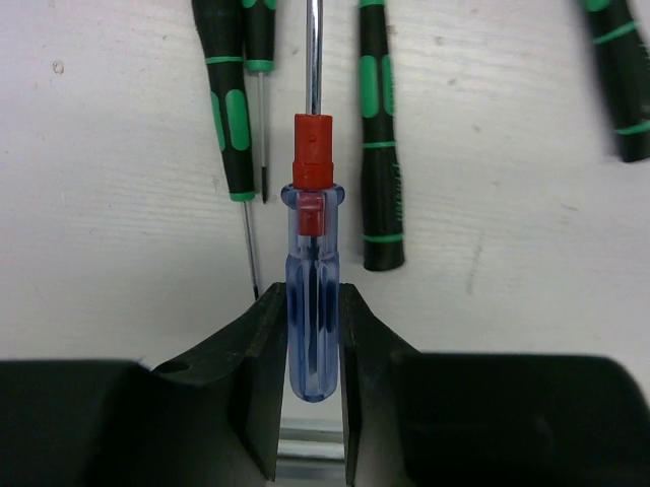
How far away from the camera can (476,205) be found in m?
0.165

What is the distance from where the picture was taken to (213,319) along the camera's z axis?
0.572 feet

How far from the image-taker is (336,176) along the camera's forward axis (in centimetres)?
15.8

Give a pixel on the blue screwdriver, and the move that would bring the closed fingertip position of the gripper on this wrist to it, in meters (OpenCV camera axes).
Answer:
(312, 244), offset (0.001, -0.018, -0.021)

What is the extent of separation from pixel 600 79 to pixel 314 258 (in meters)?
0.132

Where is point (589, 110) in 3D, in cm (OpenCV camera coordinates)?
(10.4, -5.5, 15.6)

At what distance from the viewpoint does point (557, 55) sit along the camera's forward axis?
149 millimetres

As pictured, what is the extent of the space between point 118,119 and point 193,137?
2.8 centimetres

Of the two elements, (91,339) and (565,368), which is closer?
(565,368)

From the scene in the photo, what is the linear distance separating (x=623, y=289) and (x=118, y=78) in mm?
231

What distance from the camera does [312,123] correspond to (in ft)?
0.389

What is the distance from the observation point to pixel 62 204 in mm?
156

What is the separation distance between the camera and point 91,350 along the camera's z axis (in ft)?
0.577

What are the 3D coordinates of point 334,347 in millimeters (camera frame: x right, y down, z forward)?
(3, 36, 143)

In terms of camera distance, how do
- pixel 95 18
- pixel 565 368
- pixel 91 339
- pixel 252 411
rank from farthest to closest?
1. pixel 91 339
2. pixel 95 18
3. pixel 252 411
4. pixel 565 368

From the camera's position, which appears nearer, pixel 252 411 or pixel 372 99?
pixel 252 411

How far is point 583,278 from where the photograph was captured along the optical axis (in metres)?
0.178

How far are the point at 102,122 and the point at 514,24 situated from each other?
158 mm
